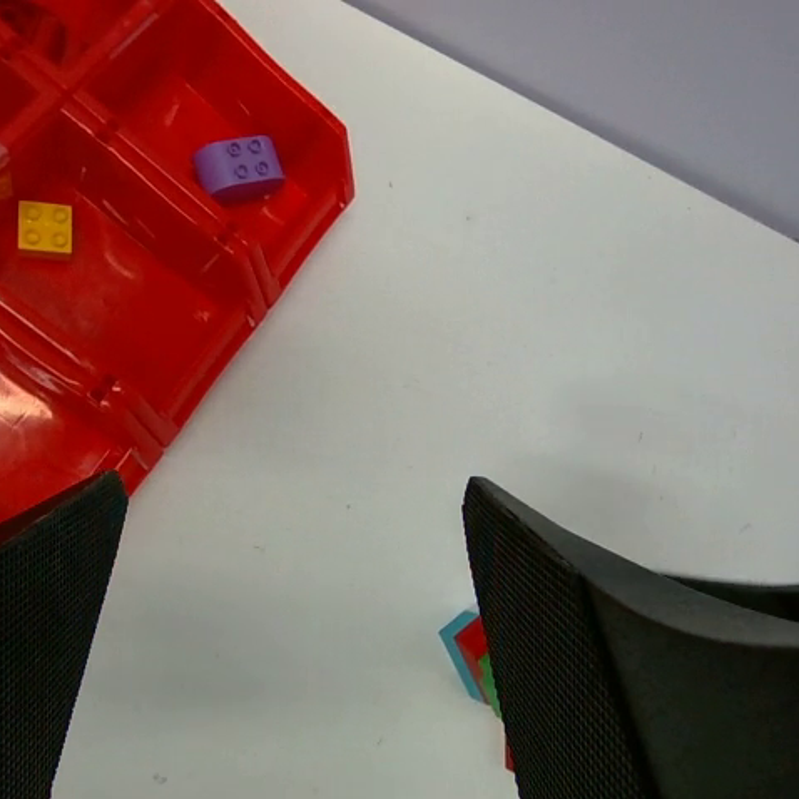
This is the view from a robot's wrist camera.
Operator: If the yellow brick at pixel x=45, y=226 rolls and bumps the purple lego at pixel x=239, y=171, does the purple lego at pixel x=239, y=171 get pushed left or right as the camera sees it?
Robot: right
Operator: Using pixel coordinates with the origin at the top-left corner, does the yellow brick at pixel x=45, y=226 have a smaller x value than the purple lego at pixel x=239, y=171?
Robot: yes
